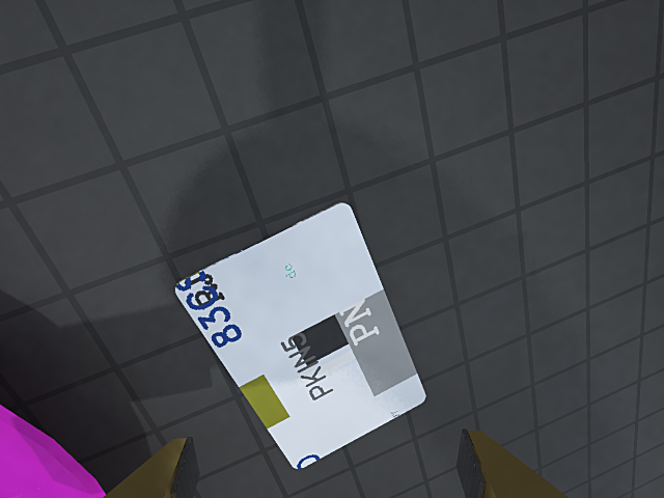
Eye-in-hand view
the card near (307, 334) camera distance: 0.145 m
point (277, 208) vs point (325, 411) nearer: point (277, 208)
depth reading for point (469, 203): 0.144 m
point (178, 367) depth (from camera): 0.138 m
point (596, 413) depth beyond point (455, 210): 0.062 m
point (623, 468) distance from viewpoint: 0.230 m
